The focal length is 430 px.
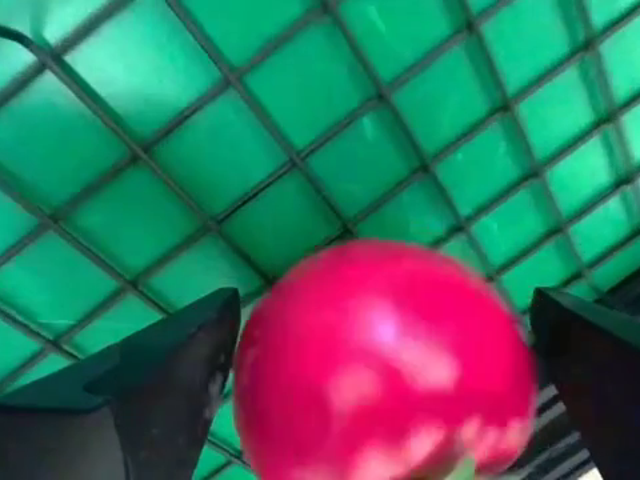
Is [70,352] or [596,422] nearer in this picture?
[596,422]

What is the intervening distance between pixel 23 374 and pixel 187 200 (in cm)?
7.3

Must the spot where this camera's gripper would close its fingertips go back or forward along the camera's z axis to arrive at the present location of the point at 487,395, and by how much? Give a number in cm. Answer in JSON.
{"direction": "back", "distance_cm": 2.1}

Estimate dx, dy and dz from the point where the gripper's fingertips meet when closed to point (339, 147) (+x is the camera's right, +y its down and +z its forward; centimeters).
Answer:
(-1.4, -4.5, 1.5)

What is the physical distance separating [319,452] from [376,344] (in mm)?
24

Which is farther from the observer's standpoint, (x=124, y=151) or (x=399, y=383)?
(x=124, y=151)

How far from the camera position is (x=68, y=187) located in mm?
116

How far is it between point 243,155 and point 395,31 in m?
0.05

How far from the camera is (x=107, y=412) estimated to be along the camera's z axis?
0.06 metres

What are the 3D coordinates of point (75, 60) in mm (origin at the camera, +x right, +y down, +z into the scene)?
(-56, -41, 104)

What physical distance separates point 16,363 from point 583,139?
18.6 centimetres

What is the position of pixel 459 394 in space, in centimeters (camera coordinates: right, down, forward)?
(2.8, 3.1, 8.6)

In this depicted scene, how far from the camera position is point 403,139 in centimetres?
12.4

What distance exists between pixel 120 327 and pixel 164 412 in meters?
0.07

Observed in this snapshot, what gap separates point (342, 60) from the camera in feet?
0.37

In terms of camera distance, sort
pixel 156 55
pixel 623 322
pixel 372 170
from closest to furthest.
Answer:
1. pixel 623 322
2. pixel 156 55
3. pixel 372 170

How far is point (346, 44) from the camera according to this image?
111mm

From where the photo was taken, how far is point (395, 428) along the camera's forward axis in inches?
3.29

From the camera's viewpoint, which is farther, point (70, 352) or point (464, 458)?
point (70, 352)

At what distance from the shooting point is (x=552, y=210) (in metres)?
0.14

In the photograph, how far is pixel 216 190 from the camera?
0.402 feet

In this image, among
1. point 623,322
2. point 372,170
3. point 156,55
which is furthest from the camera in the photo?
point 372,170

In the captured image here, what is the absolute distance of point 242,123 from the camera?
0.381 feet

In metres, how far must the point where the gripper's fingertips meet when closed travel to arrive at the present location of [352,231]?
0.03

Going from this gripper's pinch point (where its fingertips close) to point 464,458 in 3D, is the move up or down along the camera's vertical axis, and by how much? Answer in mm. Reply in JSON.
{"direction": "down", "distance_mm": 26}

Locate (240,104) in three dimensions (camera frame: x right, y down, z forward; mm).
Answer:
(-20, -35, 114)

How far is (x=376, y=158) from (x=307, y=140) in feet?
0.07
